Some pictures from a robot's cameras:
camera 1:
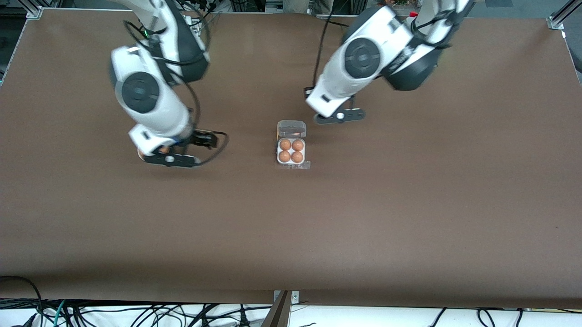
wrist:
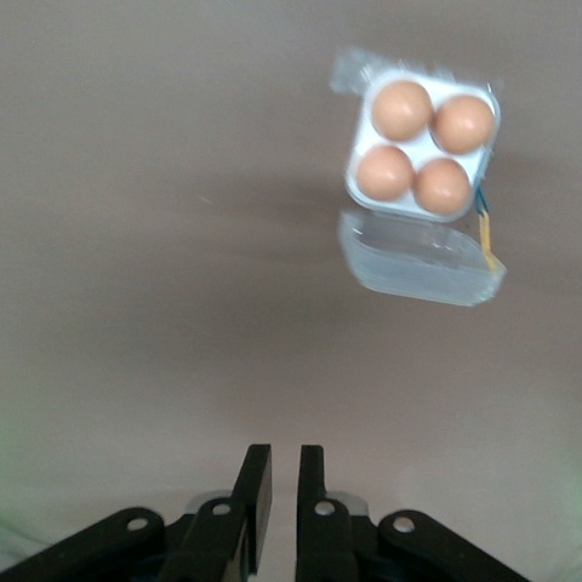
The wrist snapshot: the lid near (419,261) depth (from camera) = 42.1 cm.
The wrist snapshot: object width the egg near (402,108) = 4.1 cm.
